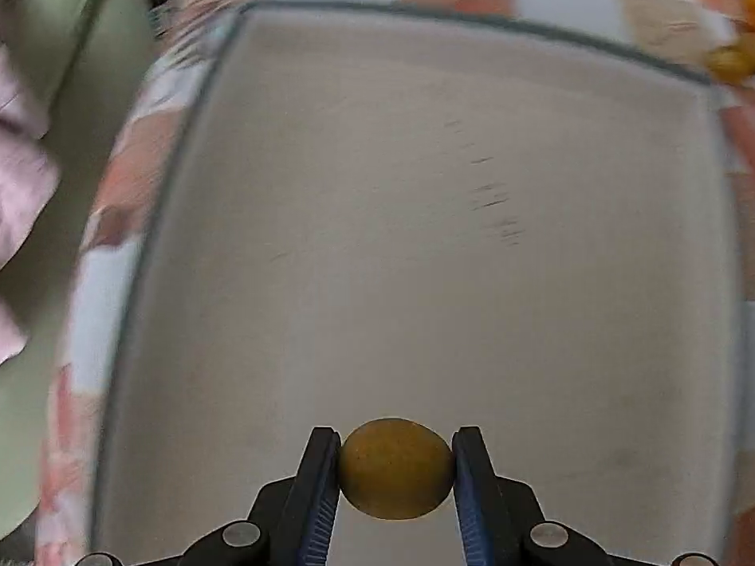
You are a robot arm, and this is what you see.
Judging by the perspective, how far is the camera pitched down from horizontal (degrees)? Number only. 72
